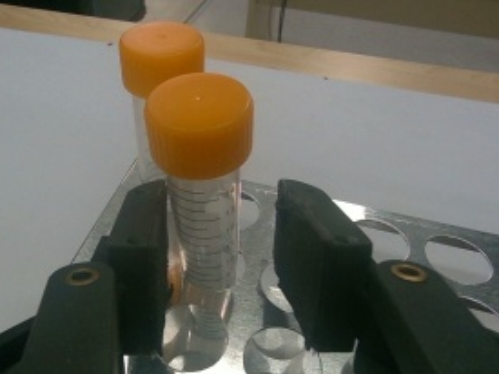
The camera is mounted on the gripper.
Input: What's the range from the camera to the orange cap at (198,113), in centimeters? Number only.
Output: 7.1
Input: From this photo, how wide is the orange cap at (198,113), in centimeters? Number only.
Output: 1.9
